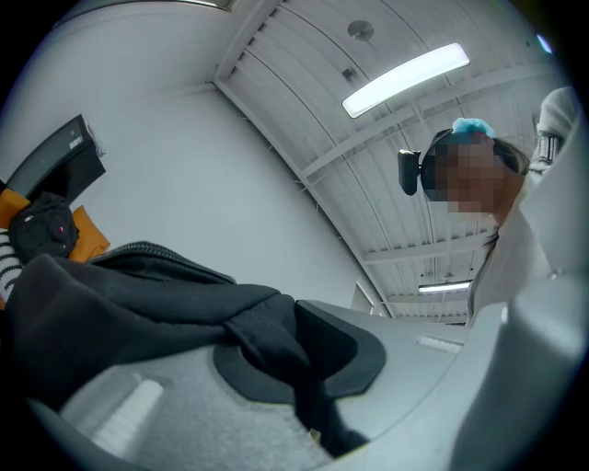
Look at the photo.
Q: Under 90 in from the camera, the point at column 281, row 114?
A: yes
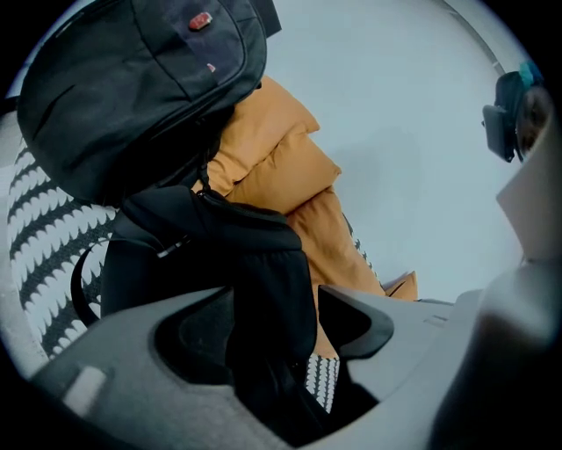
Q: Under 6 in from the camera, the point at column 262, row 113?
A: no
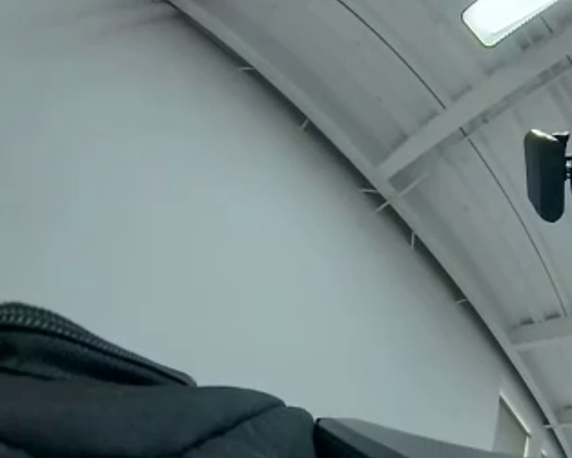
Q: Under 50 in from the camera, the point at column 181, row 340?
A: yes
